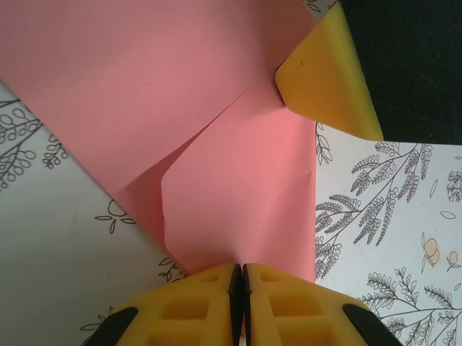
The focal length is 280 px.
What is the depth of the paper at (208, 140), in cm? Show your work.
Physical size ~ 8.4 cm
Edges: (60, 140), (314, 140)
Apparent size = 314 - 60 = 254 px
Distance from the camera = focal length * physical size / apparent size = 280 * 8.4 / 254 = 9.3 cm
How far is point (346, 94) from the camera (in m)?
0.072
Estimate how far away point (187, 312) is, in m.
0.072
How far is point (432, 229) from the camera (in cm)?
14.1
